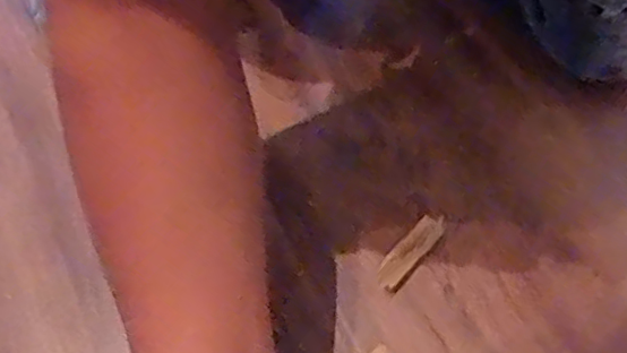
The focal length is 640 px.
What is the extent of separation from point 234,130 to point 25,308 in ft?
0.765

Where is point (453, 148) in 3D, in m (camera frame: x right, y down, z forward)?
(0.105, -0.021, 0.484)

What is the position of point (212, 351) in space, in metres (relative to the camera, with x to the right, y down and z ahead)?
(-0.047, 0.081, 0.298)

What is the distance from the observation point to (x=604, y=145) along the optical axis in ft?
1.578

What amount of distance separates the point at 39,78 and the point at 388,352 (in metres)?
0.352

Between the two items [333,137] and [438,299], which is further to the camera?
[333,137]

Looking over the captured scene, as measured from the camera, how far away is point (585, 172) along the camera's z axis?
1.549 ft

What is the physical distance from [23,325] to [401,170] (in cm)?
29.1

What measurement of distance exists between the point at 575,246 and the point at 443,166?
10.7 cm

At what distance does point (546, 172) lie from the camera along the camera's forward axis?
1.556ft

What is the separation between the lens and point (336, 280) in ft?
1.446

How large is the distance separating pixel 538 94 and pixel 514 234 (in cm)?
11.7

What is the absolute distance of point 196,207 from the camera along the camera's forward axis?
321 mm

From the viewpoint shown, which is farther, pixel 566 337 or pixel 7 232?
pixel 7 232

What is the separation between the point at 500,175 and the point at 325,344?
0.587 feet

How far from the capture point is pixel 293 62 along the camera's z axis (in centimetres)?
52.4

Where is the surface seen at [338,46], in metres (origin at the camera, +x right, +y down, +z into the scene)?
(0.021, -0.109, 0.541)

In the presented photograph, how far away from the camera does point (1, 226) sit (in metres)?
0.485

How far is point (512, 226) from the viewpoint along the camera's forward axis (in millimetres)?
458

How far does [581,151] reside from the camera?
1.573 ft

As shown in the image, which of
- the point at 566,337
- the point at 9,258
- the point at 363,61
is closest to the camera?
the point at 566,337

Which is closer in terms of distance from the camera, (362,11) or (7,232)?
(7,232)

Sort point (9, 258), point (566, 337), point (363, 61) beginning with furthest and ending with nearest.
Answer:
point (363, 61) → point (9, 258) → point (566, 337)
